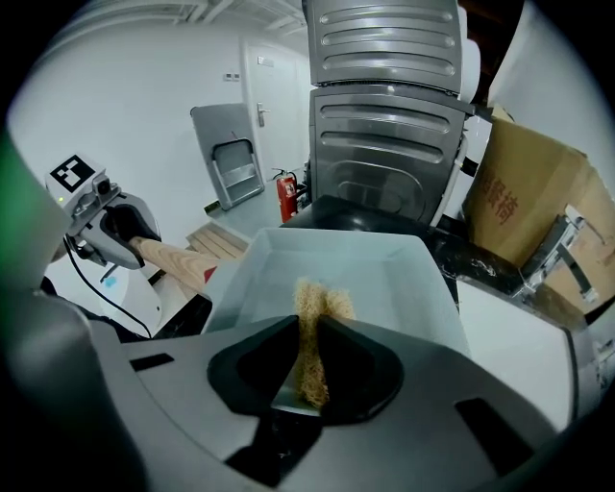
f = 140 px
how far away is the scrubber located at column 313, row 313 from the camera in this shot roughly 0.11 meters
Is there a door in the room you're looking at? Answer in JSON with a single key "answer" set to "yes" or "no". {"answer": "yes"}
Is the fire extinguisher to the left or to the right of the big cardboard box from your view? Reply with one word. Left
How far away from the viewer does pixel column 263, row 214 sit? roughly 1.45 meters
I'm trying to figure out how much farther back pixel column 187, row 236 is than the point located at column 388, row 269. Any idea? roughly 1.19 meters
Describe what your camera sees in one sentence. My black-tipped gripper holds a tan, fibrous scrubber over a pale rectangular tray, with another gripper holding a wooden handle on the left, and a folded grey chair, a red fire extinguisher, stacked grey metal-looking panels and a cardboard box in the white-walled room behind.
Estimate how far from the lens pixel column 262, row 140 is. roughly 1.82 meters
